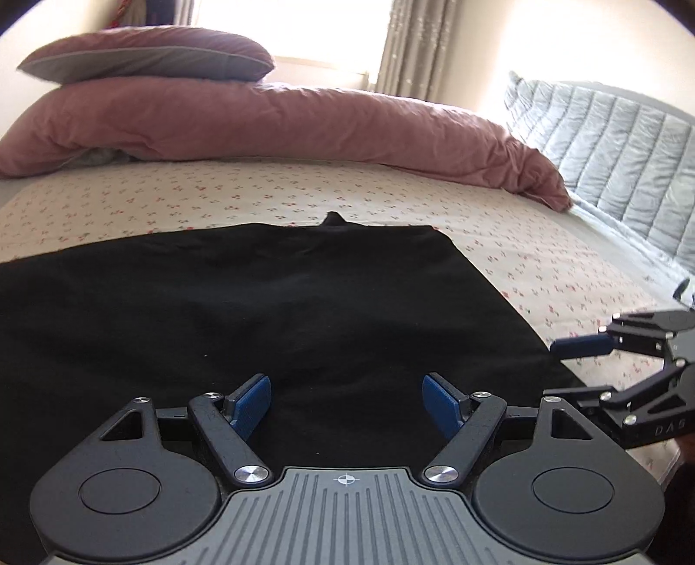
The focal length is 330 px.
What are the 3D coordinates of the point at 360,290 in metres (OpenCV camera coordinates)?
(0.010, -0.009, 0.242)

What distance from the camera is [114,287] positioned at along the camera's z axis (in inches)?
6.42

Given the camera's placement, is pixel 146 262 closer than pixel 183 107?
Yes

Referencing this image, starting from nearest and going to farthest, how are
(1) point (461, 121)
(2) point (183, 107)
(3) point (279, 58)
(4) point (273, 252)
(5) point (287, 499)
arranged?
(5) point (287, 499)
(4) point (273, 252)
(2) point (183, 107)
(1) point (461, 121)
(3) point (279, 58)

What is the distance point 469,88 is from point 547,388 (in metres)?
2.529

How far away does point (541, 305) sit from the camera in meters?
0.308

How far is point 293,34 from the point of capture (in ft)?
5.791

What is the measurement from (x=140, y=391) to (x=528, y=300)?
347mm

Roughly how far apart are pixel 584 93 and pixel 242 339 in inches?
69.45

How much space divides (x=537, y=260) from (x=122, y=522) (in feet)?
1.699

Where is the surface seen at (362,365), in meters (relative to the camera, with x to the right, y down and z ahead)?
(0.009, 0.036, 0.186)

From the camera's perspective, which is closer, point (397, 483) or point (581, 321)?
point (397, 483)

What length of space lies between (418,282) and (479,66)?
244.2cm

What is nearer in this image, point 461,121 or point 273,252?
point 273,252

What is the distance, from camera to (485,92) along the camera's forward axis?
1778mm

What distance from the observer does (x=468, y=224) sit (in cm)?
48.3

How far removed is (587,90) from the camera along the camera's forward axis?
96.7cm

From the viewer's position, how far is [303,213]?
0.395 metres

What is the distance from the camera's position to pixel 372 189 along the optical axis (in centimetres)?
54.0

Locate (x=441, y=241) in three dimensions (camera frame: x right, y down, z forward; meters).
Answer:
(0.099, -0.064, 0.330)

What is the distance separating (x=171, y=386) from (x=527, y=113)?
1910 mm

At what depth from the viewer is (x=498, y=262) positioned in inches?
14.98

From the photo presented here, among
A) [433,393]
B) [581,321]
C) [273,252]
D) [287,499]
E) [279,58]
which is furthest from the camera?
[279,58]
